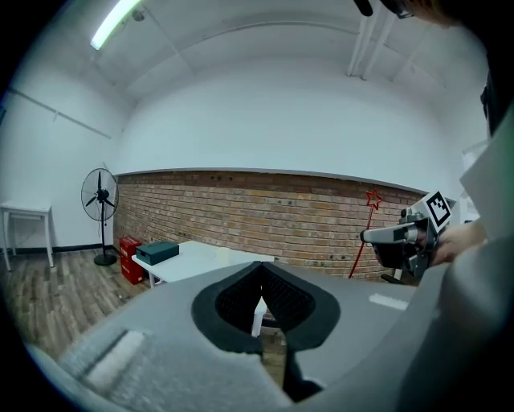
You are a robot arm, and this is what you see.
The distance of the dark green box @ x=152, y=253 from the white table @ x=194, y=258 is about 27 centimetres.
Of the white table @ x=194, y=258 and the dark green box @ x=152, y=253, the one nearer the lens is the dark green box.
